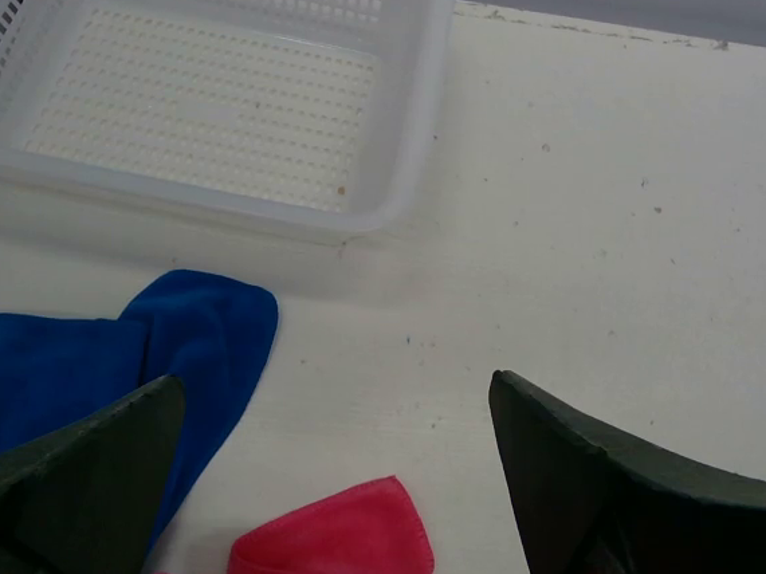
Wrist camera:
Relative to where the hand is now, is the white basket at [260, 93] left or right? left
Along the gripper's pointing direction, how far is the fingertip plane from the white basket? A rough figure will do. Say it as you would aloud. thirty-four centimetres
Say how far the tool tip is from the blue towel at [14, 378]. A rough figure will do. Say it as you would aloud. twenty-five centimetres
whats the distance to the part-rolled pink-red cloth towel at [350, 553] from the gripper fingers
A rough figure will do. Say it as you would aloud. twenty-three centimetres
